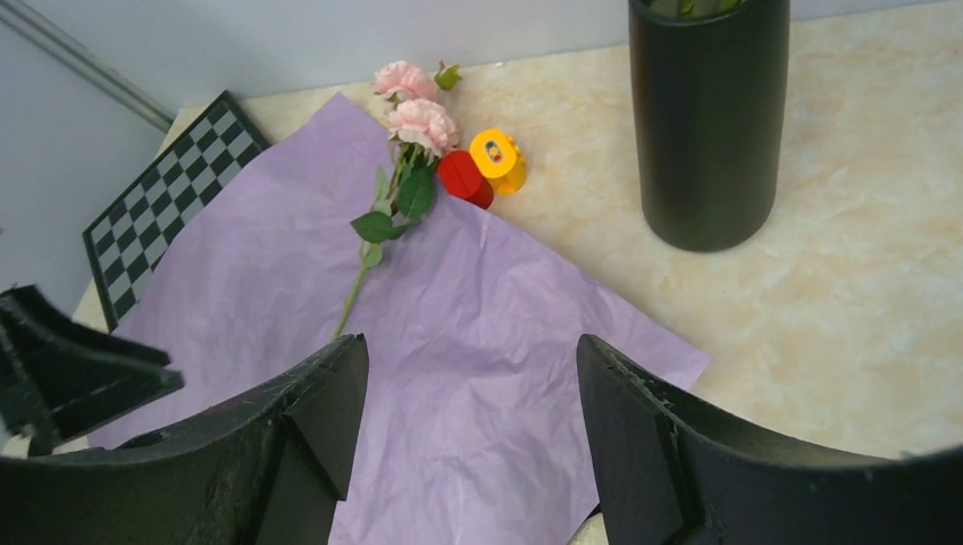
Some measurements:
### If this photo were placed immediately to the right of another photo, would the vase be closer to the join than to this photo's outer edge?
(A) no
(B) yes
A

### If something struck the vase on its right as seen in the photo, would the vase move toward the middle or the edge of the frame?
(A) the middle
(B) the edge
A

